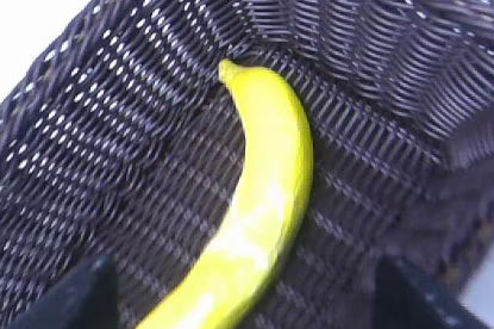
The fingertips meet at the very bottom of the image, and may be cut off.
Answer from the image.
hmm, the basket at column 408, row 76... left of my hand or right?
right
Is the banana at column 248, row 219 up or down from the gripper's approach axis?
down
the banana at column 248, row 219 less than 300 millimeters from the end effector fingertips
yes
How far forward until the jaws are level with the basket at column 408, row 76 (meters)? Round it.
0.17 meters
